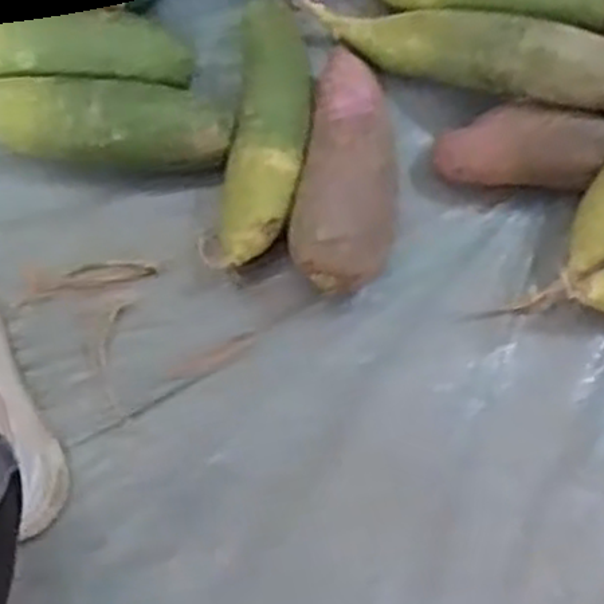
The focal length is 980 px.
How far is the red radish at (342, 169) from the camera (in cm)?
66.8
